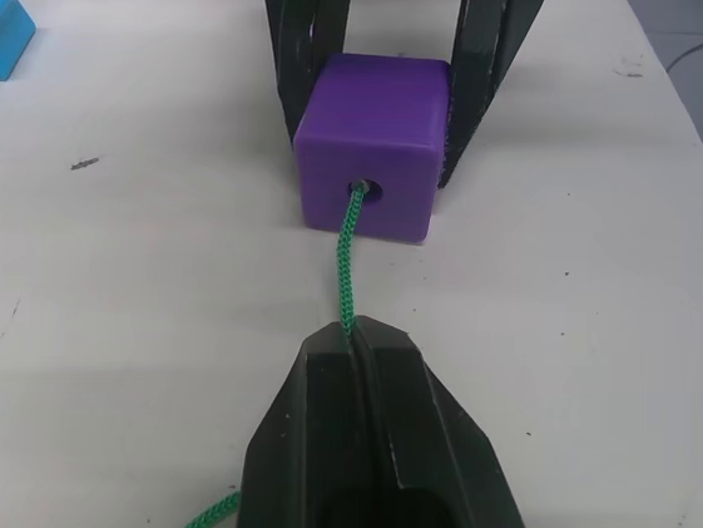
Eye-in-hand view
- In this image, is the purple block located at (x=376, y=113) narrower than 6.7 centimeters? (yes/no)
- yes
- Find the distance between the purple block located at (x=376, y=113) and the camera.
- 9.7 centimeters
